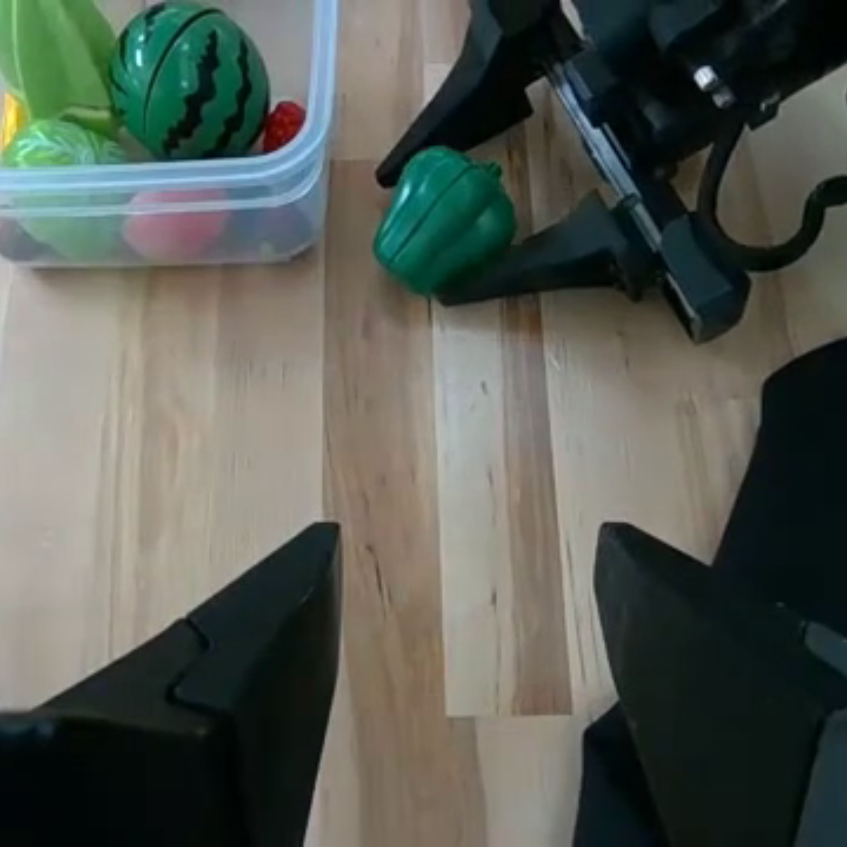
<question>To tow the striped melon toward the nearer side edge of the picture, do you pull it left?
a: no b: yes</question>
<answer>b</answer>
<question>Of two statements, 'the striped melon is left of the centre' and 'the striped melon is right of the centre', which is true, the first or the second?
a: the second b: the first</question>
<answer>b</answer>
